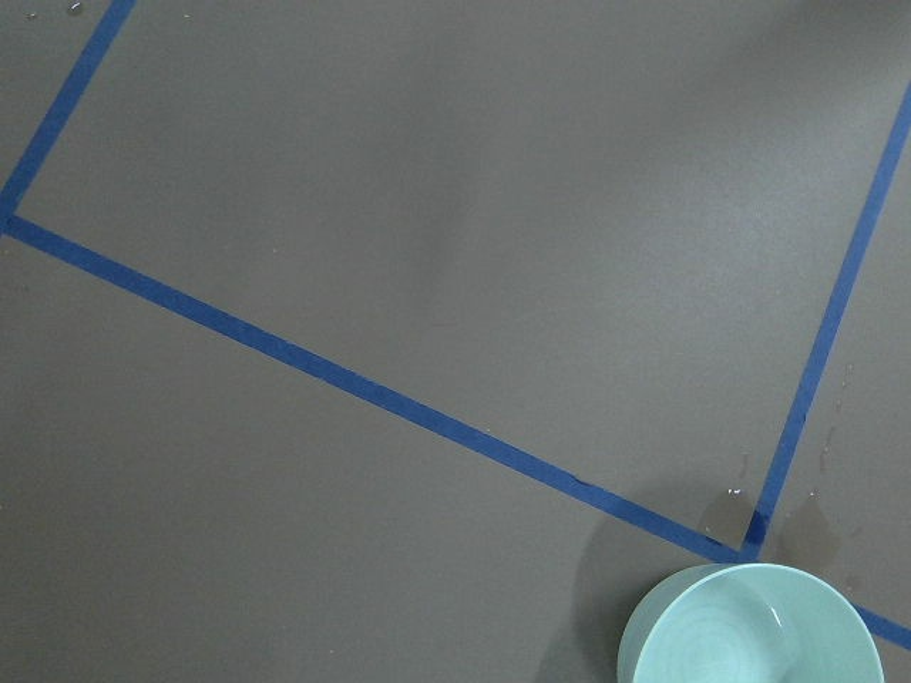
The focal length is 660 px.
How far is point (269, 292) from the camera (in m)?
0.321
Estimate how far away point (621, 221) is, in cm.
34.5
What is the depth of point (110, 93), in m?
0.320
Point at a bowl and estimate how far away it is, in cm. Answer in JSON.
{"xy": [716, 622], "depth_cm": 32.9}
